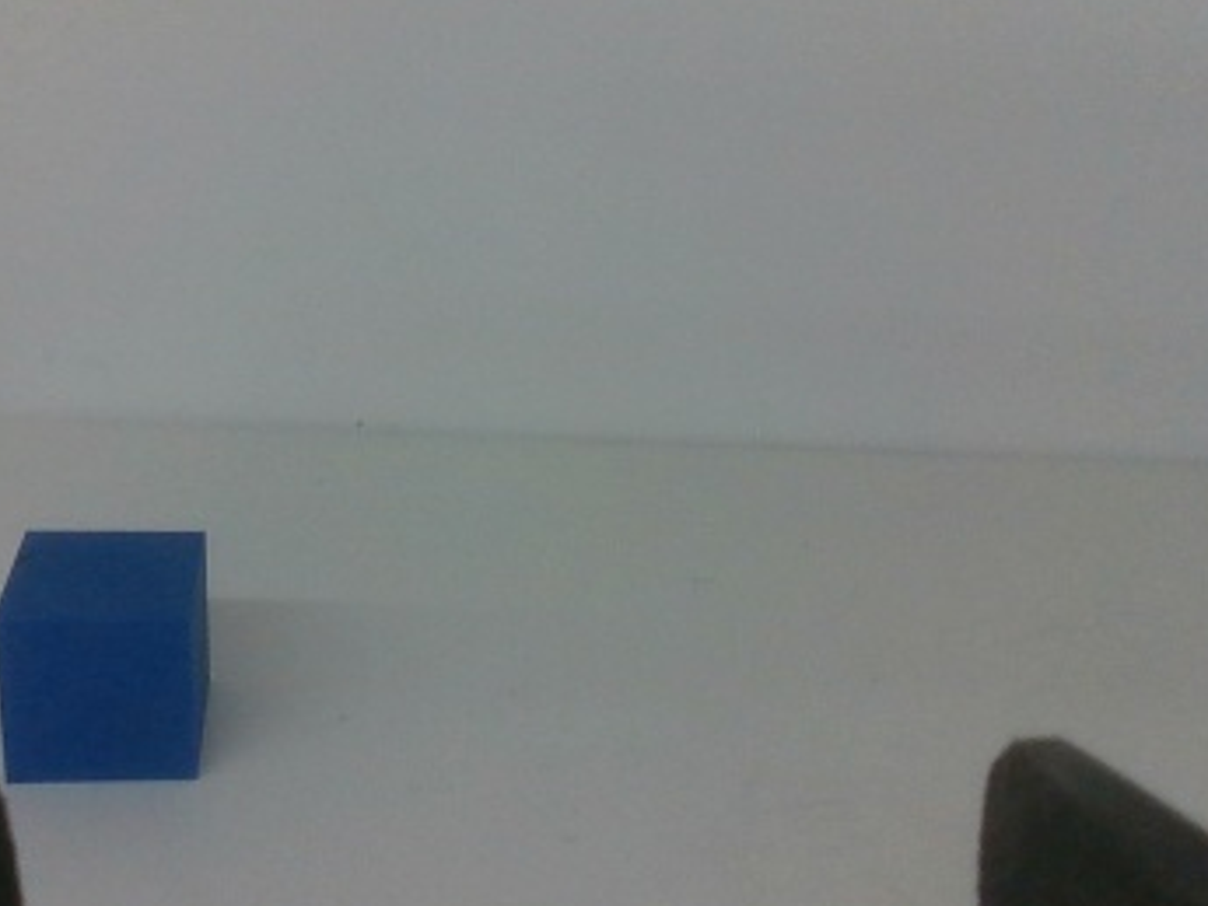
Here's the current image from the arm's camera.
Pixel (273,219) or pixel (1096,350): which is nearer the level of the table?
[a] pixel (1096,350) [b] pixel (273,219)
a
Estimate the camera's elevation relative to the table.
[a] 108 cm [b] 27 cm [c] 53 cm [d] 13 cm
b
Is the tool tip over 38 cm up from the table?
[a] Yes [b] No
b
